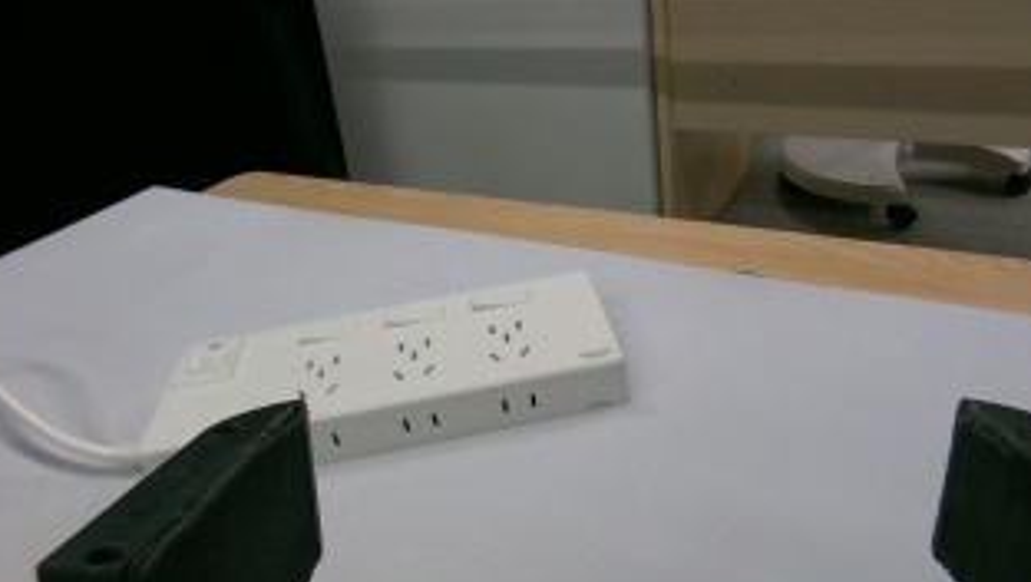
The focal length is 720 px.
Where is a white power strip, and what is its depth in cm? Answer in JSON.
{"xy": [454, 365], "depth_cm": 32.4}
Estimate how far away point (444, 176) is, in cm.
182.1
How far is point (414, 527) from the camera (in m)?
0.281
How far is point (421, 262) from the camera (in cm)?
46.6
